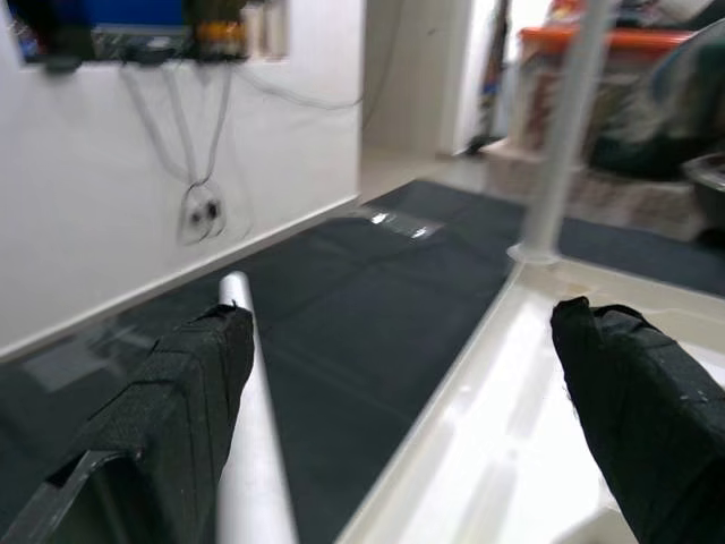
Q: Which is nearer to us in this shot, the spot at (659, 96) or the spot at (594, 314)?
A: The spot at (594, 314)
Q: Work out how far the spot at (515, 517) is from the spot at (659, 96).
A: 1067 millimetres
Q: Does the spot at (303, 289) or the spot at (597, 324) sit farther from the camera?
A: The spot at (303, 289)
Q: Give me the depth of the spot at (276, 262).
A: 609 millimetres
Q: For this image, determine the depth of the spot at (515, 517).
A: 288 millimetres
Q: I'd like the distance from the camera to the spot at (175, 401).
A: 67 millimetres
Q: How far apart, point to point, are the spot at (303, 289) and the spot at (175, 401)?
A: 488 millimetres
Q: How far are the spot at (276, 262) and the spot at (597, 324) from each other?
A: 547 millimetres
